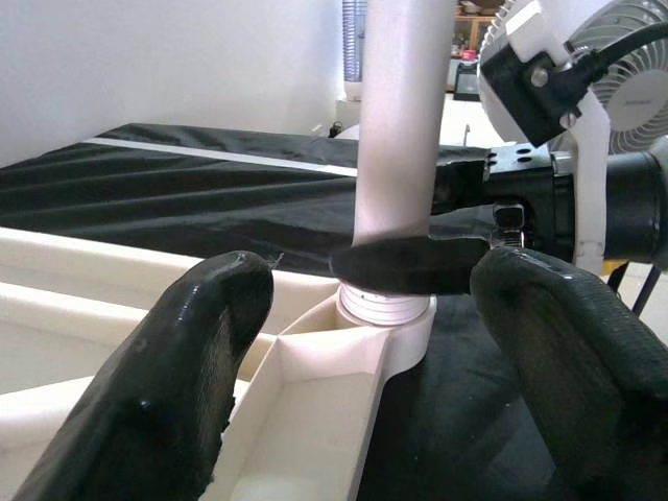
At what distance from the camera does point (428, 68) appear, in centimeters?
Approximately 17.7 centimeters

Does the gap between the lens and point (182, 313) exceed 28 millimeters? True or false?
True

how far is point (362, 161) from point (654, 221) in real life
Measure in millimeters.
Approximately 118 millimeters

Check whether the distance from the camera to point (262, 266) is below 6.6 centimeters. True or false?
False

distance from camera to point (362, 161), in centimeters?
Approximately 19.4 centimeters

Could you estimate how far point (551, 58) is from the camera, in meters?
Approximately 0.140 meters

